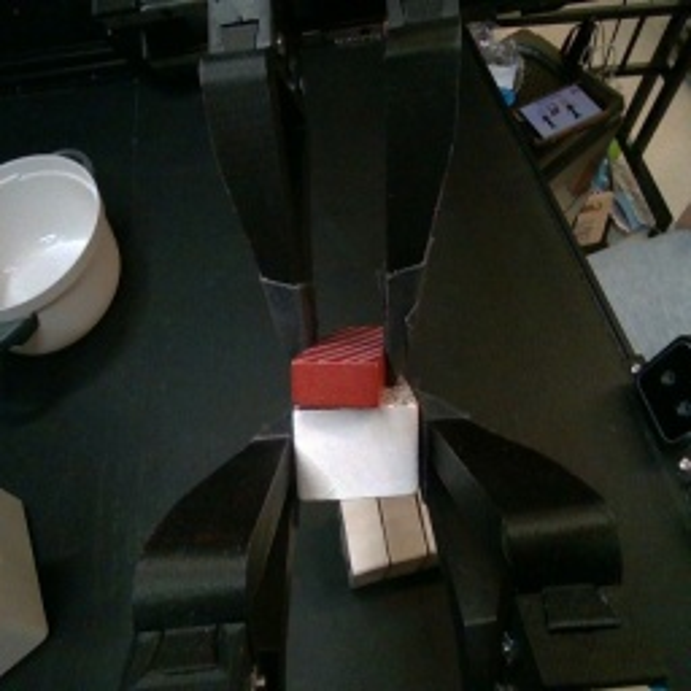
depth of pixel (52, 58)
The camera depth at pixel (52, 58) is 48 cm.
